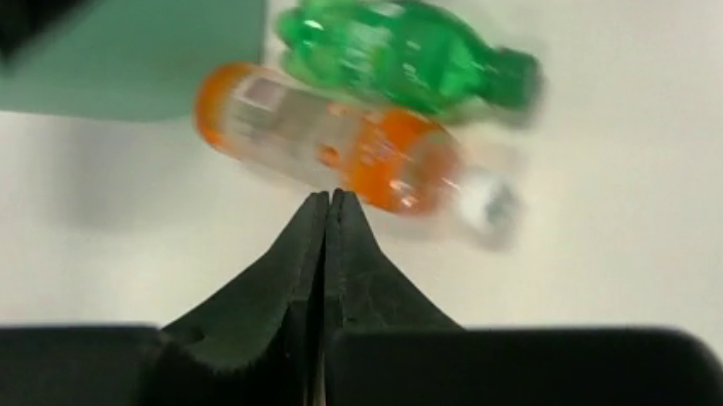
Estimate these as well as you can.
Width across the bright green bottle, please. The span of the bright green bottle from edge to edge is 5.7 cm.
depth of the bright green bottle Along the camera's viewing axis, the bright green bottle is 35.8 cm out.
